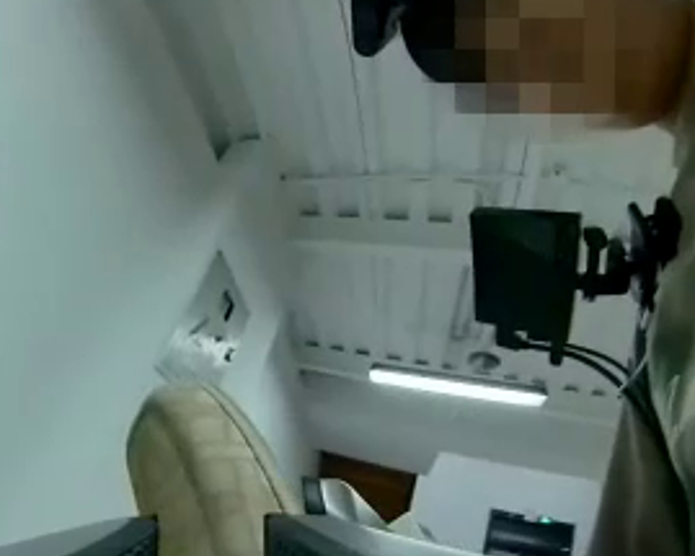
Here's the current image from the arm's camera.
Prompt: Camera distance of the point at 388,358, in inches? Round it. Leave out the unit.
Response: 134

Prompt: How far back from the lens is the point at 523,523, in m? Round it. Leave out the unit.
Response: 4.20

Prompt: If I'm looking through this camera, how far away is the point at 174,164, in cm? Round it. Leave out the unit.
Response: 152

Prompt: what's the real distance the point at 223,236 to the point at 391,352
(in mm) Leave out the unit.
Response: 2118

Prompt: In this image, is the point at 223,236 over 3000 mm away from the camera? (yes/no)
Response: no

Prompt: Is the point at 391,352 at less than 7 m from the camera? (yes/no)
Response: yes

